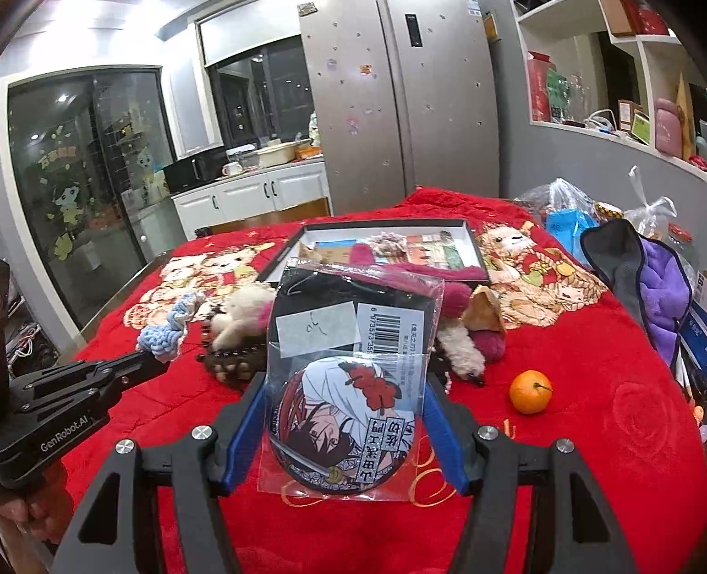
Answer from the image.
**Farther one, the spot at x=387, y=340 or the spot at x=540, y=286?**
the spot at x=540, y=286

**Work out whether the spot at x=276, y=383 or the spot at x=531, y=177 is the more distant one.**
the spot at x=531, y=177

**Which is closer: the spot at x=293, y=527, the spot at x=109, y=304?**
the spot at x=293, y=527

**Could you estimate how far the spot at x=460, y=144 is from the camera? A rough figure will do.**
115 centimeters

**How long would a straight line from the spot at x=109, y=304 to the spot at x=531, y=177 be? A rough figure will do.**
155 centimeters

